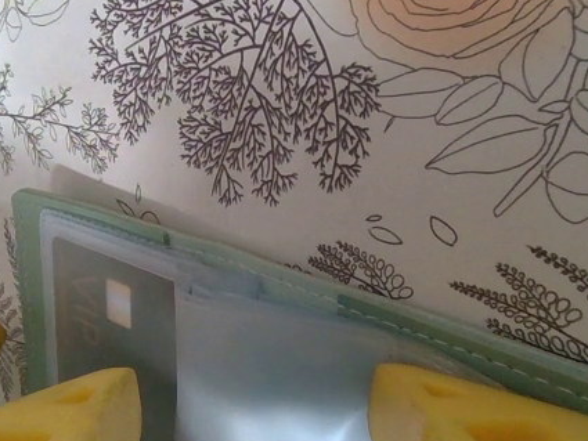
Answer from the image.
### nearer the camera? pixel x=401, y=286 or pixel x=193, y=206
Pixel x=401, y=286

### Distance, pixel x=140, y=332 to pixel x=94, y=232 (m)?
About 0.027 metres

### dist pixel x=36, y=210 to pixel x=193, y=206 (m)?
About 0.051 metres

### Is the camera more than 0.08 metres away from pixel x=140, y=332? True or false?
True

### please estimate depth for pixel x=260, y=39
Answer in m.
About 0.102 metres

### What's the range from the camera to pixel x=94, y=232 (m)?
About 0.130 metres

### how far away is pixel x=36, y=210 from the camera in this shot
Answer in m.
About 0.142 metres

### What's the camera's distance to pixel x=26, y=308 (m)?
About 0.154 metres

